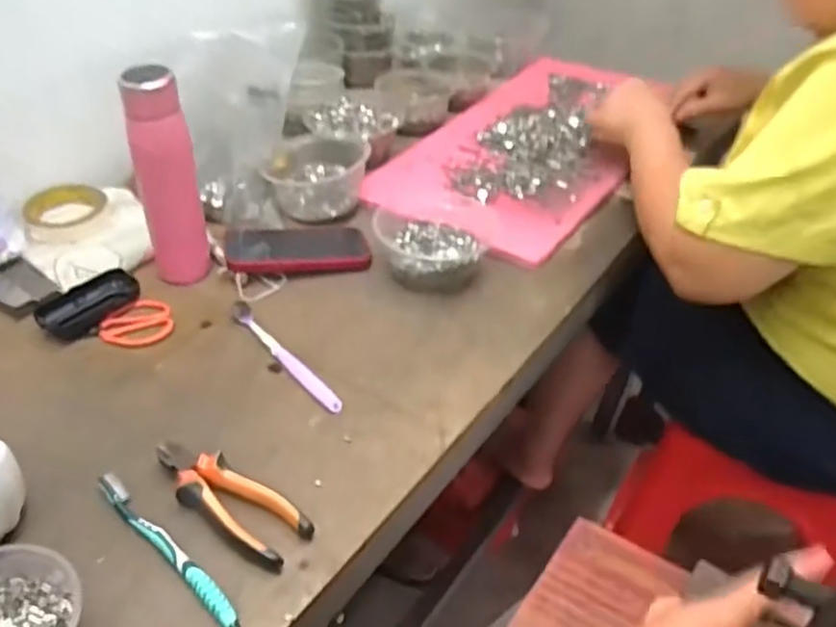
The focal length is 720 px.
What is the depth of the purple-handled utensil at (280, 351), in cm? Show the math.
Opposite edges: (234, 305), (341, 413)
True size ≈ 15.0 cm
Size in pixels = sqrt((341 - 234)^2 + (413 - 305)^2) = 152 px
Distance from the camera = focal length * true size / size in pixels = 720 * 15.0 / 152 = 71.1 cm
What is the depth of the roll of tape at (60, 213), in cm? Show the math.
Opposite edges: (21, 214), (108, 200)
True size ≈ 10.3 cm
Size in pixels = sqrt((108 - 21)^2 + (214 - 200)^2) = 88 px
Distance from the camera = focal length * true size / size in pixels = 720 * 10.3 / 88 = 84.3 cm
